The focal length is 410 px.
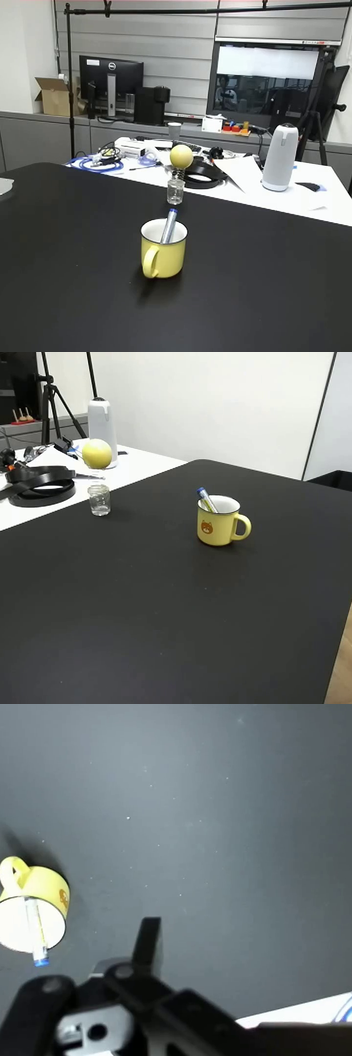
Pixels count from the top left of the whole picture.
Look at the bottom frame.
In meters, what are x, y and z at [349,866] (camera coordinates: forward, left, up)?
(0.658, -0.287, 0.022)

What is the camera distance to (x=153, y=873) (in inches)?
24.52

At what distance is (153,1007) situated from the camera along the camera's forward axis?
9.4 centimetres

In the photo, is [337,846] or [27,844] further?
[337,846]

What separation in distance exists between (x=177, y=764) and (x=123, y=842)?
0.136m

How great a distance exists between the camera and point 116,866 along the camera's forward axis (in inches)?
23.97

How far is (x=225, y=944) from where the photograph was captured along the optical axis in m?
0.717

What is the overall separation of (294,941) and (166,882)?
27.5cm

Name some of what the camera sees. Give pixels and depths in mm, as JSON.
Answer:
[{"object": "cup", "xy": [46, 887], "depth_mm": 554}]

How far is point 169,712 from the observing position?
1.647 feet

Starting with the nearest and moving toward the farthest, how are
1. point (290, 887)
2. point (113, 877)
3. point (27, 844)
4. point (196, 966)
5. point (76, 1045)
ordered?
point (76, 1045), point (27, 844), point (113, 877), point (290, 887), point (196, 966)

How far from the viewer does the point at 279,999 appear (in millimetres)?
818

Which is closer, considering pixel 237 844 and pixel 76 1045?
pixel 76 1045

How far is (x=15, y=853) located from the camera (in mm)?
581

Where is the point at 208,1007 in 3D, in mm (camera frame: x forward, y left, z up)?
(91, -7, -29)

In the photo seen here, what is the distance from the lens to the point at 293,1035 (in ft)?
0.298

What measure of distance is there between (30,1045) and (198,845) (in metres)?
0.528

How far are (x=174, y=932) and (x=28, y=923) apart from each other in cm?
24.2
